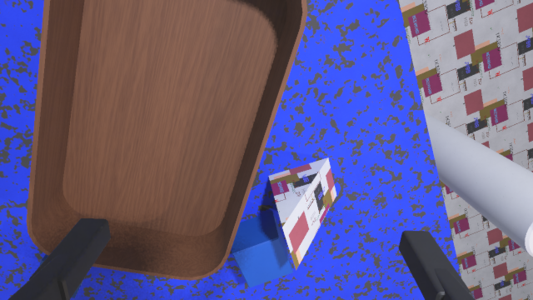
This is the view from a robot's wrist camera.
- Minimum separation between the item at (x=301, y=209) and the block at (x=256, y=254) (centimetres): 0.7 centimeters
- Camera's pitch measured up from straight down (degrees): 24 degrees
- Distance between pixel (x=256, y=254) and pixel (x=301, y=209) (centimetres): 7.4 centimeters
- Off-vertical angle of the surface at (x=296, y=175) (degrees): 0 degrees
